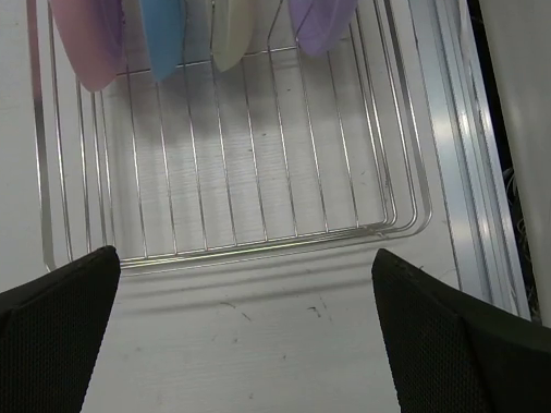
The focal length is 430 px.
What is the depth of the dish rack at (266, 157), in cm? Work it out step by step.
True size ≈ 40.4 cm
Edge pixels: (36, 119), (404, 78)
Size in the image = √((404 − 36)² + (119 − 78)²) = 370 px
Depth = focal length × true size ÷ size in the image = 430 × 40.4 ÷ 370 = 47.0 cm
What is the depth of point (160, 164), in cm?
45.5
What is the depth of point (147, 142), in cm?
45.9
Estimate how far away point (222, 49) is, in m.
0.352
